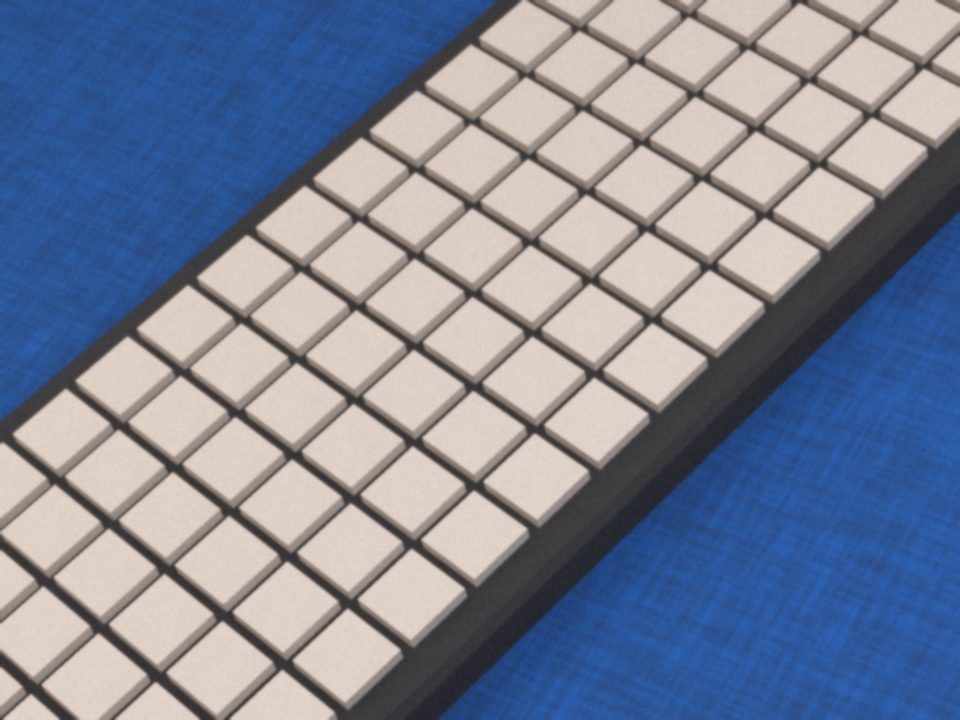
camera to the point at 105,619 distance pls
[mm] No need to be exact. 560 mm
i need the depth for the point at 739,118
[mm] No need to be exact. 620 mm
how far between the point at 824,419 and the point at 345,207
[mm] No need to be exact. 126 mm
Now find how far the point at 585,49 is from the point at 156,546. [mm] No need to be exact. 166 mm
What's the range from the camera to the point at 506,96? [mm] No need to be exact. 633 mm
